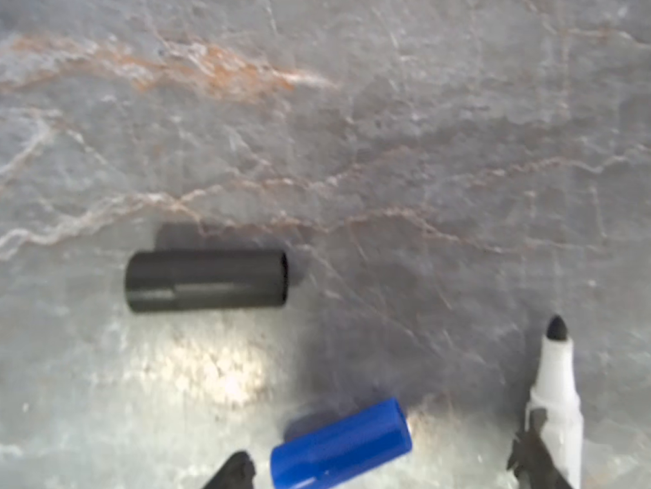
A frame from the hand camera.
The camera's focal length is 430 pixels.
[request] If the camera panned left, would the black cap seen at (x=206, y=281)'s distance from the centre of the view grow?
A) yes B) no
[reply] B
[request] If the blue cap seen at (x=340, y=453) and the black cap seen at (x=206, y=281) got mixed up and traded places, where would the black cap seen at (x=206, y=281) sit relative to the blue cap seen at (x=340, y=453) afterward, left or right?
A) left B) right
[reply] B
